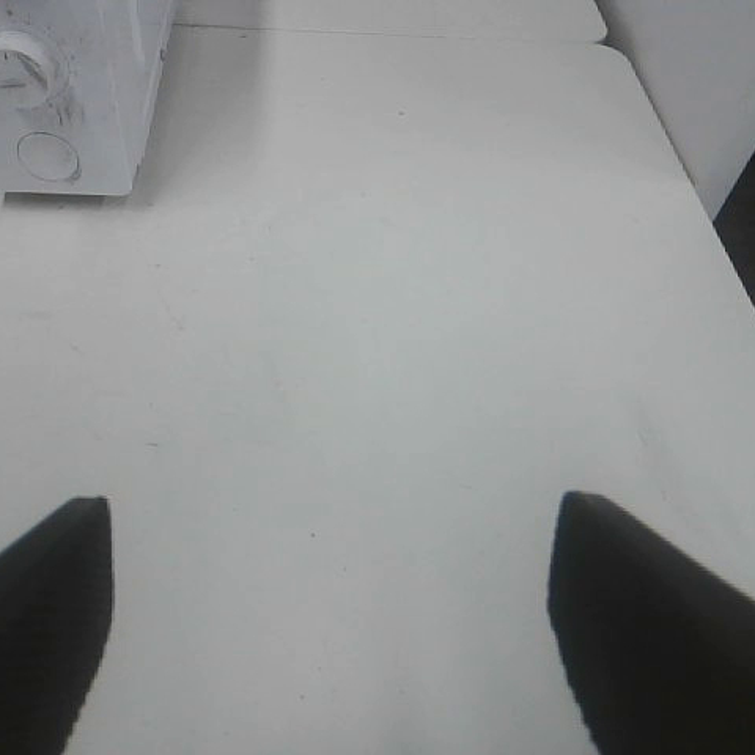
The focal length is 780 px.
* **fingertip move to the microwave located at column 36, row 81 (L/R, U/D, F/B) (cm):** left by 15.1; up by 5.4; forward by 34.8
